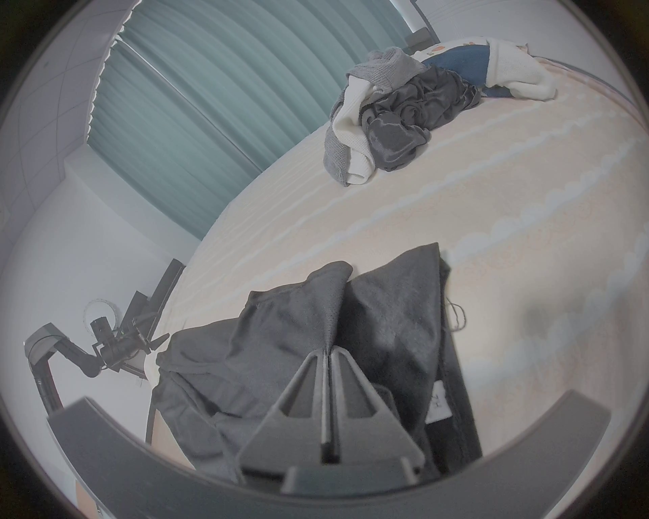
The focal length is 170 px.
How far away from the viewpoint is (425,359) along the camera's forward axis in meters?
0.076

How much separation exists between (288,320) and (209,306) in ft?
0.929

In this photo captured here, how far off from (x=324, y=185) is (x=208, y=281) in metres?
0.406

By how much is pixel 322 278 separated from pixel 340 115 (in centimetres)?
20.9

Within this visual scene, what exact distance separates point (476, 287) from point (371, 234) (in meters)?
0.103

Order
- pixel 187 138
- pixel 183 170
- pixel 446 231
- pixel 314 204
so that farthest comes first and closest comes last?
pixel 183 170
pixel 187 138
pixel 314 204
pixel 446 231

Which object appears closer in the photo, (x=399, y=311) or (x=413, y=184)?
(x=399, y=311)

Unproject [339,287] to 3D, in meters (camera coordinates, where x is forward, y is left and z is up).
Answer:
(0.134, -0.012, -0.022)

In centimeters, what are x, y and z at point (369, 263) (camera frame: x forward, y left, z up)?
(15.0, -3.9, -0.3)

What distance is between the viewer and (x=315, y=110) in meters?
1.101

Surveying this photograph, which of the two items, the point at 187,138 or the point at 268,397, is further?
the point at 187,138

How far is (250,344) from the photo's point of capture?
16.7 centimetres

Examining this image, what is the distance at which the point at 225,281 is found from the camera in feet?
1.151

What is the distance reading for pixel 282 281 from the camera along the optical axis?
215 mm

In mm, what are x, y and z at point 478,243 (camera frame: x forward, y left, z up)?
(98, -109, 12)

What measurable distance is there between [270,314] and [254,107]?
164.3 cm

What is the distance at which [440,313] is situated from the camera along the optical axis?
0.290 ft

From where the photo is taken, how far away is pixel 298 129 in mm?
1221

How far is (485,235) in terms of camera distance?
0.318 feet

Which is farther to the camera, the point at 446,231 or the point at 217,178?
the point at 217,178

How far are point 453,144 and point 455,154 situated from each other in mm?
30

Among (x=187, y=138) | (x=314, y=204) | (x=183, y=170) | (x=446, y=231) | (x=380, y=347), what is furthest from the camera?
(x=183, y=170)

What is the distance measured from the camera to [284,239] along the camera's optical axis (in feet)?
0.909
